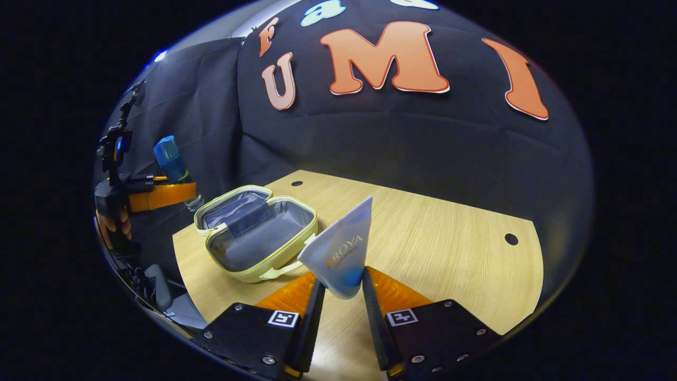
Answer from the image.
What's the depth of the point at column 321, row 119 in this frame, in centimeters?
About 57.7 cm.
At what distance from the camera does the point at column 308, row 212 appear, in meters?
About 0.446 m.
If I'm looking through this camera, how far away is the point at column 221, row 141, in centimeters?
About 76.6 cm.
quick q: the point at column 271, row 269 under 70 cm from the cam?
Yes.
